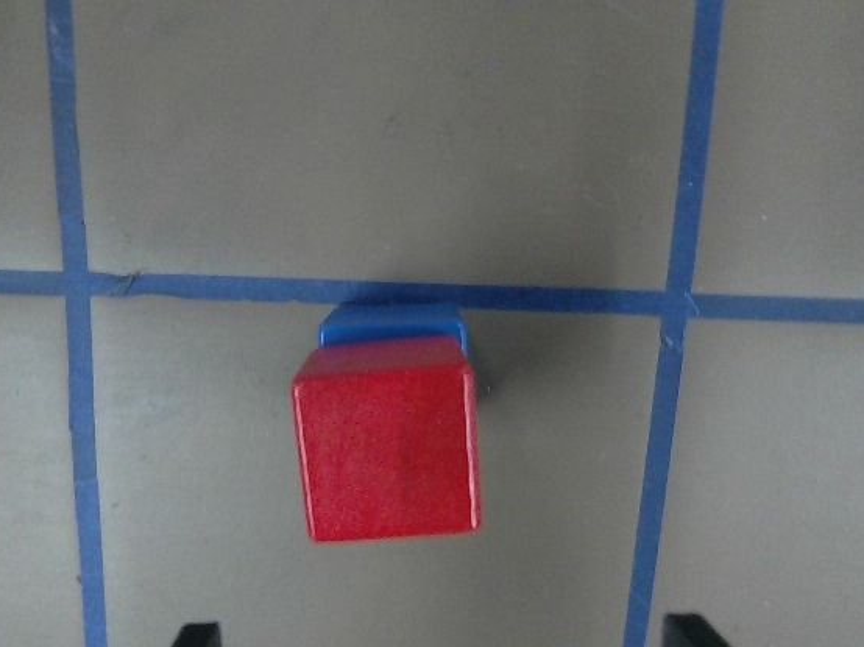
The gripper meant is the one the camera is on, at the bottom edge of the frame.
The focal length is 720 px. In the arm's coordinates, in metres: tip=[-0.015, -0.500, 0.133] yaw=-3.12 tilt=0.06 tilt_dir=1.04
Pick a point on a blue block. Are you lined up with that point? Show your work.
Blue block: at (354, 323)
Spot straight below the gripper: (425, 465)
Offset right in the image ≈ -0.025 m
Offset up in the image ≈ 0.064 m
Image right, in the arm's axes = (cos(yaw), sin(yaw)) = (cos(-3.12), sin(-3.12)) = (-1.000, -0.022)
Image up, in the arm's axes = (-sin(yaw), cos(yaw)) = (0.022, -1.000)
Move = offset right · image right + offset up · image up = -0.025 · (-1.000, -0.022) + 0.064 · (0.022, -1.000) = (0.026, -0.063) m
Goal = tip + move = (-0.015, -0.500) + (0.026, -0.063) = (0.011, -0.563) m
Distance to move = √(0.026² + (-0.063)²) = 0.068 m
Lined up (within 0.02 m)? 0.068 ≥ 0.02, so no
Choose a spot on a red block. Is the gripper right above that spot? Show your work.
Red block: at (385, 412)
Spot straight below the gripper: (425, 465)
Offset right in the image ≈ -0.013 m
Offset up in the image ≈ 0.042 m
Image right, in the arm's axes = (cos(yaw), sin(yaw)) = (cos(-3.12), sin(-3.12)) = (-1.000, -0.022)
Image up, in the arm's axes = (-sin(yaw), cos(yaw)) = (0.022, -1.000)
Move = offset right · image right + offset up · image up = -0.013 · (-1.000, -0.022) + 0.042 · (0.022, -1.000) = (0.014, -0.042) m
Goal = tip + move = (-0.015, -0.500) + (0.014, -0.042) = (-0.001, -0.542) m
Distance to move = √(0.014² + (-0.042)²) = 0.044 m
Lined up (within 0.02 m)? 0.044 ≥ 0.02, so no
